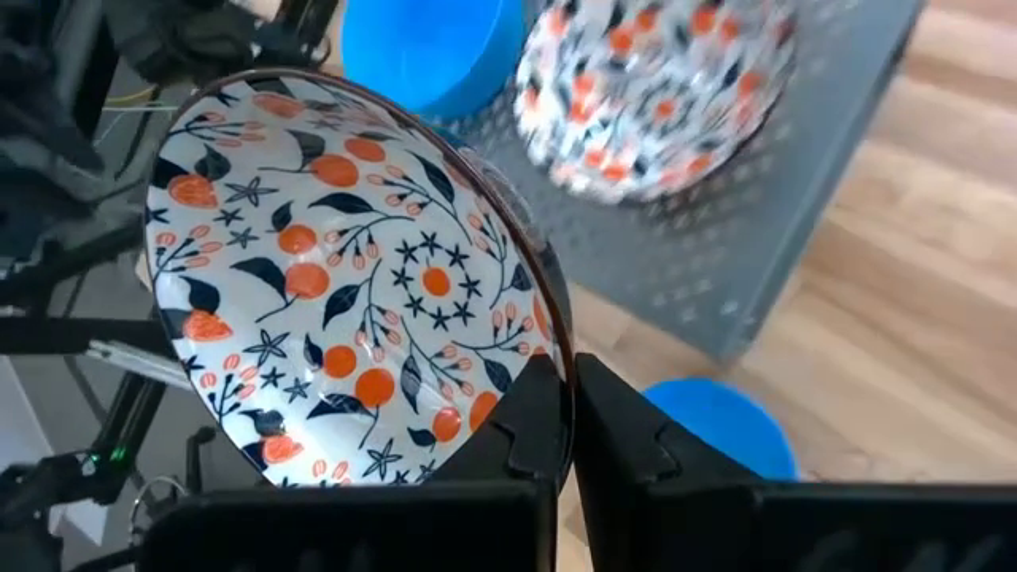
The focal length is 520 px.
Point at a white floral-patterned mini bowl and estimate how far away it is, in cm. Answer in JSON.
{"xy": [652, 77], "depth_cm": 26.0}
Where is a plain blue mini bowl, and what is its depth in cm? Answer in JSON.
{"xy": [433, 50], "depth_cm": 34.7}
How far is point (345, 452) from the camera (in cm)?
15.3
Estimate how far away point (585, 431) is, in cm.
8.2
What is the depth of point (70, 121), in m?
0.356
